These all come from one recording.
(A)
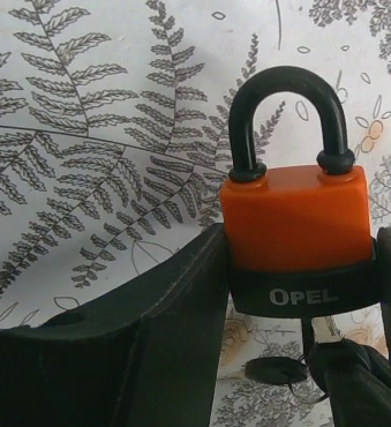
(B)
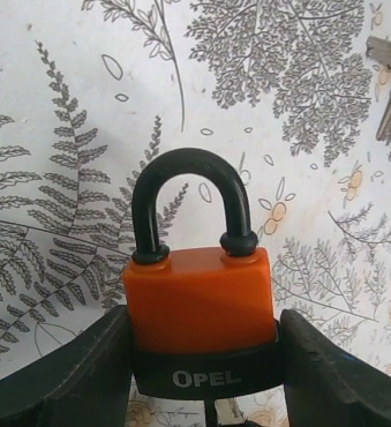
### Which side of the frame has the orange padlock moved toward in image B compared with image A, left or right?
left

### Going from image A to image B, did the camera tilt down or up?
up

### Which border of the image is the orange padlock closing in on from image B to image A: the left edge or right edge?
right edge

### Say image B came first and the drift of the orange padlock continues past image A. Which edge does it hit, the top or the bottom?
the top

